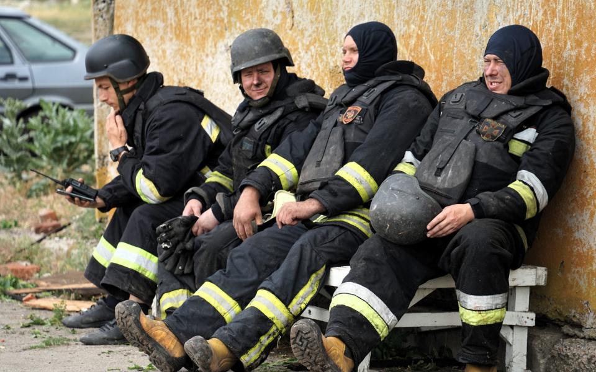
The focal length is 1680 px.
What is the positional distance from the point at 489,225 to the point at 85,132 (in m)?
13.1

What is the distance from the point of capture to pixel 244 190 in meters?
9.17

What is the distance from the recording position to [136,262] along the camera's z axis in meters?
10.2

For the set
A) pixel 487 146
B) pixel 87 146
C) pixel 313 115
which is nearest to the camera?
pixel 487 146

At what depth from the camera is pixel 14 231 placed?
17.4 m

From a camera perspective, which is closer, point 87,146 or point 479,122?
point 479,122

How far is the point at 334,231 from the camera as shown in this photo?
823cm

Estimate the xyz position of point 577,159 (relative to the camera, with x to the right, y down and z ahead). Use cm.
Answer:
(131, -13, 788)

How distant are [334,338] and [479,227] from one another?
0.79m

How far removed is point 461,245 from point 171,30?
779cm

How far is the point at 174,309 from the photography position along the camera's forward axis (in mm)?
9484

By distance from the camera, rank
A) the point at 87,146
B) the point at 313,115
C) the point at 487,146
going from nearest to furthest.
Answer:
the point at 487,146 < the point at 313,115 < the point at 87,146

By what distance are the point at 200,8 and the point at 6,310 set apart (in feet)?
10.8

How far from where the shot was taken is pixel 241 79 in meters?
10.1

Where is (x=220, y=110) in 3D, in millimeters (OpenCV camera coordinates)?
(-508, -500, 11062)

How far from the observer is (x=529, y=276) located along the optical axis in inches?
306

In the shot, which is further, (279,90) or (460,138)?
(279,90)

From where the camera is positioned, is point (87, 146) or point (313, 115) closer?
point (313, 115)

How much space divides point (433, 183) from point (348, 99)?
1276mm

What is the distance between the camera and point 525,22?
332 inches

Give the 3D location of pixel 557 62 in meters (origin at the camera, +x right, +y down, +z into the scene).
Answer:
(1.26, -0.60, 8.13)

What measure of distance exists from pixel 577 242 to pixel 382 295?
1072 mm

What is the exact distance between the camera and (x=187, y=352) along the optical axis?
296 inches
